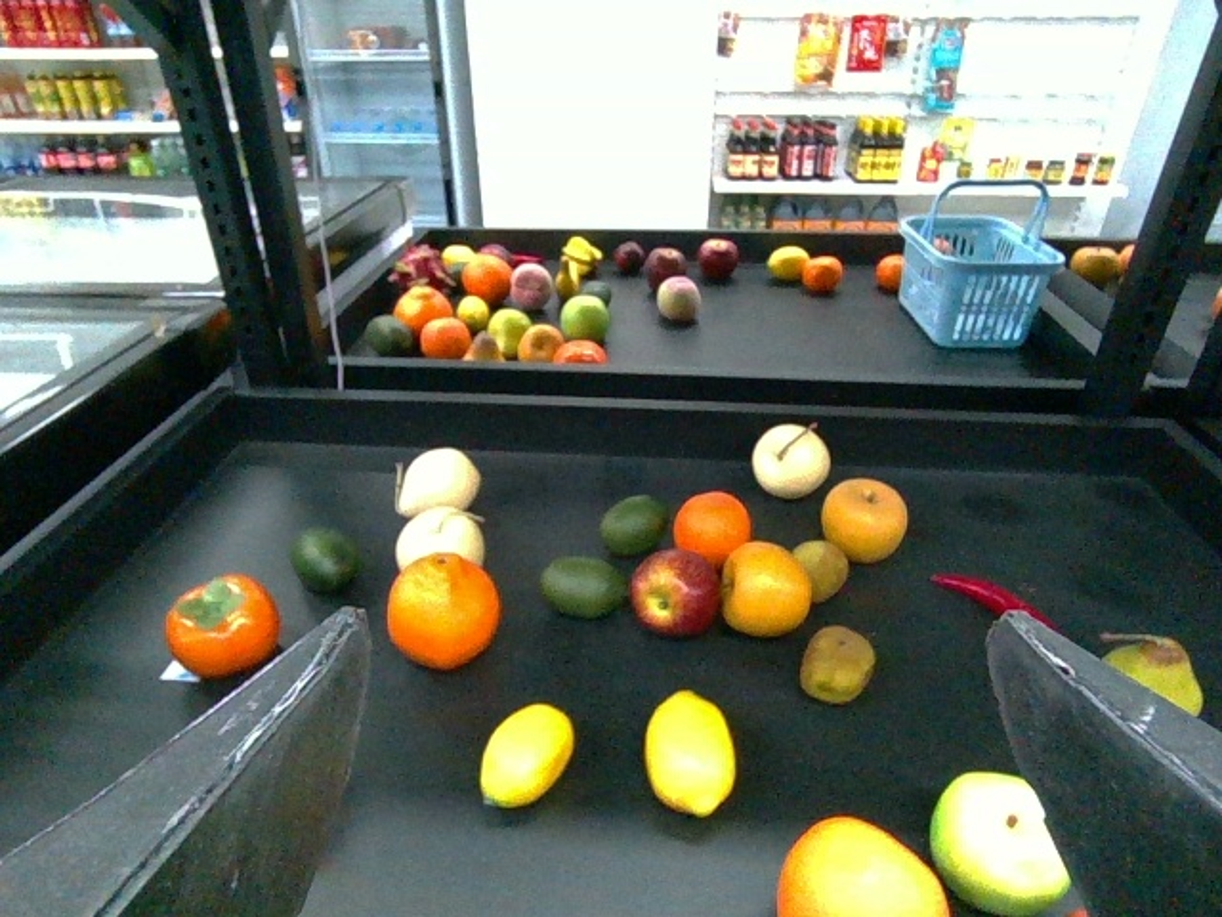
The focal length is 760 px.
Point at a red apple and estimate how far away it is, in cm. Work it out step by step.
Pixel: (673, 589)
Opposite edges: (674, 547), (674, 637)
Apparent size = 637 - 547 = 90 px
True size ≈ 8.0 cm
Distance from the camera = focal length × true size / apparent size = 760 × 8.0 / 90 = 67.6 cm
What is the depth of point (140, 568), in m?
0.79
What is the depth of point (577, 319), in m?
1.29
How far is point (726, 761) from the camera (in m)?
0.53
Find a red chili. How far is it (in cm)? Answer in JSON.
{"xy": [988, 595], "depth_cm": 72.6}
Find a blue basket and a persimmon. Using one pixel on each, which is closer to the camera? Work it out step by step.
Blue basket: at (982, 279), depth ≈ 123.5 cm
Persimmon: at (222, 625), depth ≈ 62.8 cm
Depths: 62.8 < 123.5
Closer to the camera: persimmon
